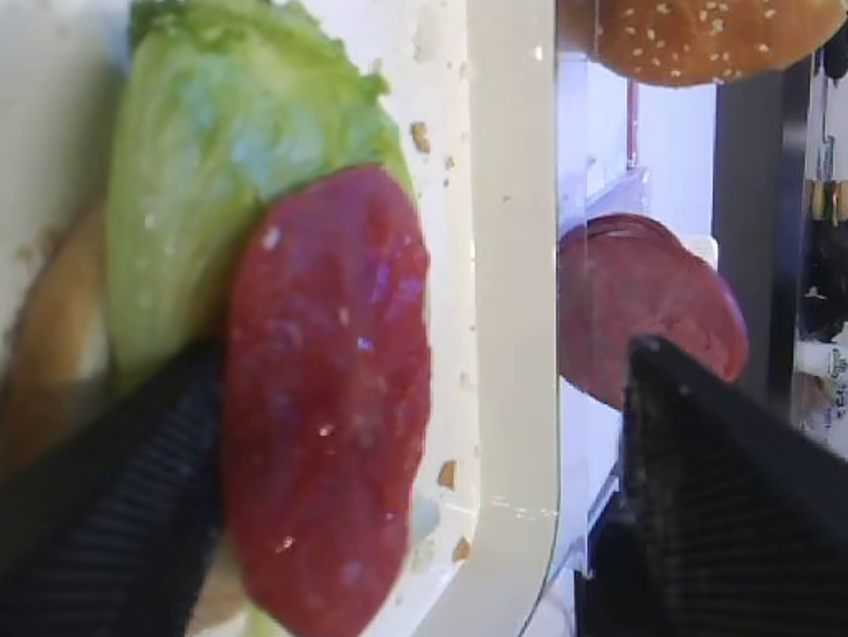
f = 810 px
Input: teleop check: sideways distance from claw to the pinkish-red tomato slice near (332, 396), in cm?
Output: left: 1.5 cm
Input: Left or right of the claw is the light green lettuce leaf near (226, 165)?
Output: left
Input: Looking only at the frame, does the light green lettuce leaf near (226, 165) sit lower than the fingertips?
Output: no
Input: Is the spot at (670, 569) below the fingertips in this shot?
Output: yes
